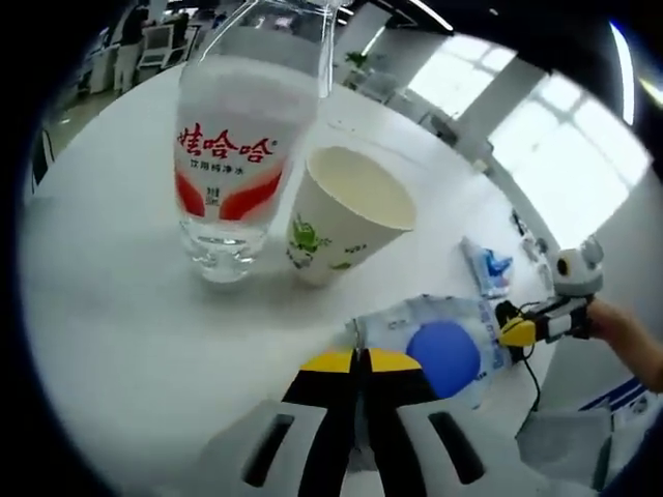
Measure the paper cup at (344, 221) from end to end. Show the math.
Physical span ≈ 6.4 cm
Endpoints: (305, 161), (368, 257)
Span in the image = √((368 − 305)² + (257 − 161)²) = 115 px
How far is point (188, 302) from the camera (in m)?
0.104
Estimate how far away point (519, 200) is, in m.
1.851
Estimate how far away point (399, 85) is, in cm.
238.7
